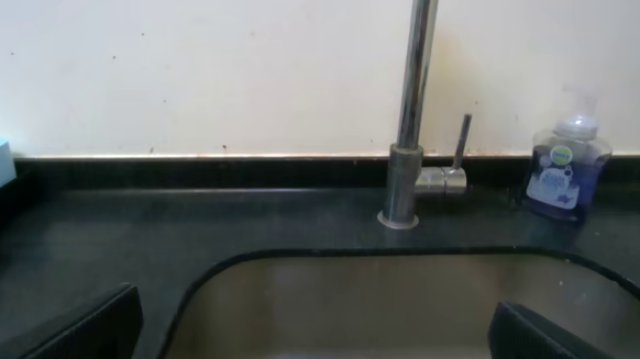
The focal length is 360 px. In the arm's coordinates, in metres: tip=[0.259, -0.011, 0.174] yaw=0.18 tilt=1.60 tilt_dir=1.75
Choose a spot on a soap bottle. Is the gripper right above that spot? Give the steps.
Soap bottle: pixel (572, 154)
Where the gripper would land: below the picture
Offset right in the picture ≈ 0.293 m
Offset up in the picture ≈ 0.325 m
Picture right, in the arm's axes = (cos(yaw), sin(yaw)) = (cos(0.18), sin(0.18)) = (0.984, 0.179)
Picture up, in the arm's axes = (-sin(yaw), cos(yaw)) = (-0.179, 0.984)
Move = offset right * picture right + offset up * picture up = 0.293 * (0.984, 0.179) + 0.325 * (-0.179, 0.984) = (0.230, 0.372) m
Target = tip + move = (0.259, -0.011) + (0.230, 0.372) = (0.489, 0.361) m
Distance to move = sqrt(0.230^2 + 0.372^2) = 0.437 m
Lined up (within 0.02 m)? 0.437 >= 0.02, so no
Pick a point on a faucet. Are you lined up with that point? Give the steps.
Faucet: pixel (412, 180)
Where the gripper would land: below the picture
Offset right in the picture ≈ 0.100 m
Offset up in the picture ≈ 0.292 m
Picture right, in the arm's axes = (cos(yaw), sin(yaw)) = (cos(0.18), sin(0.18)) = (0.984, 0.179)
Picture up, in the arm's axes = (-sin(yaw), cos(yaw)) = (-0.179, 0.984)
Move = offset right * picture right + offset up * picture up = 0.100 * (0.984, 0.179) + 0.292 * (-0.179, 0.984) = (0.046, 0.305) m
Target = tip + move = (0.259, -0.011) + (0.046, 0.305) = (0.305, 0.294) m
Distance to move = sqrt(0.046^2 + 0.305^2) = 0.308 m
Lined up (within 0.02 m)? 0.308 >= 0.02, so no
